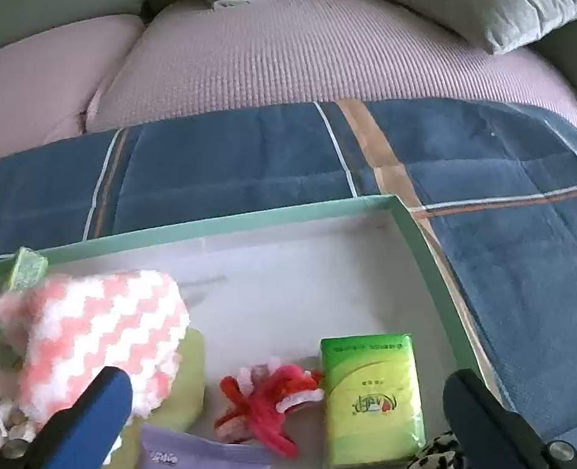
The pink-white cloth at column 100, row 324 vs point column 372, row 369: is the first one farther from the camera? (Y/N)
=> N
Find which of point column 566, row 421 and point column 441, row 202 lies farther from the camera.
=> point column 441, row 202
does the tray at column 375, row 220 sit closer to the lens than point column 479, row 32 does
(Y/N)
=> Y
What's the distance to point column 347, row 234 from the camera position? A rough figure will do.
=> 10in
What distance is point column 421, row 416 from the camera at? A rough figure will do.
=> 6in
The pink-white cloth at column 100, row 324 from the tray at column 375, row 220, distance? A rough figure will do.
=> 7in
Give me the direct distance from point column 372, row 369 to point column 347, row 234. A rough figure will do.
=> 4in
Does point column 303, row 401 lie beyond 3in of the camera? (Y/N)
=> Y
